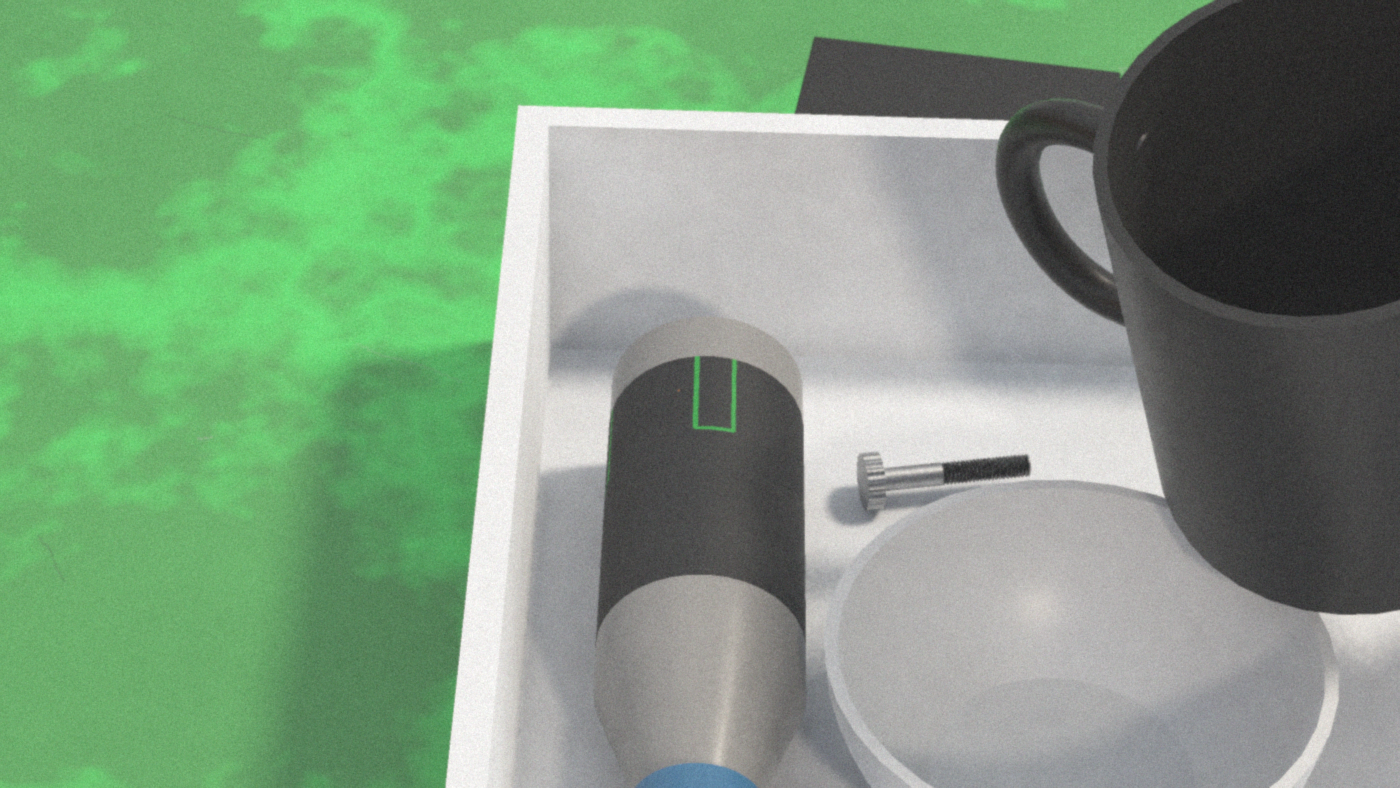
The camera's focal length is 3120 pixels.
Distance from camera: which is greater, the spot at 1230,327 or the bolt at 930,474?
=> The bolt at 930,474
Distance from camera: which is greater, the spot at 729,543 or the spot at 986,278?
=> The spot at 986,278
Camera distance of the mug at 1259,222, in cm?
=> Roughly 70.9 cm
